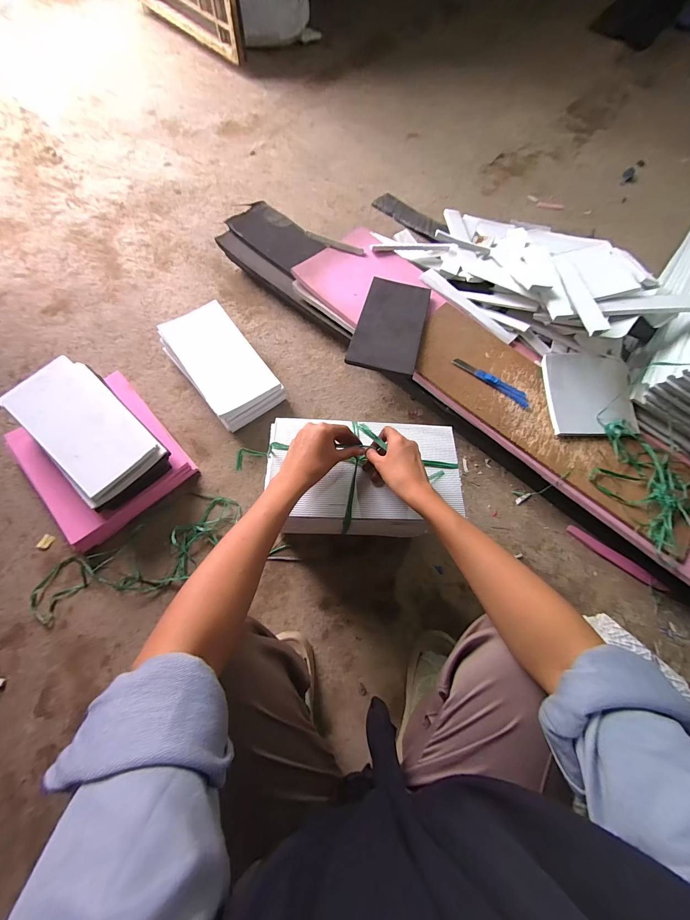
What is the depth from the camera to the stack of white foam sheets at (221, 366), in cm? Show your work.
Opposite edges: (183, 315), (261, 415)
Real size across the view ≈ 29.7 cm
Size in the image = sqrt((261 - 183)^2 + (415 - 315)^2) = 127 px
Focal length ≈ 320 px
Distance from the camera = focal length * real size / size in the image = 320 * 29.7 / 127 = 74.8 cm
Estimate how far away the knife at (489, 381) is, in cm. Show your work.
Opposite edges: (456, 358), (529, 405)
Real size across the view ≈ 19.5 cm
Size in the image = sqrt((529 - 456)^2 + (405 - 358)^2) = 87 px
Distance from the camera = focal length * real size / size in the image = 320 * 19.5 / 87 = 71.7 cm
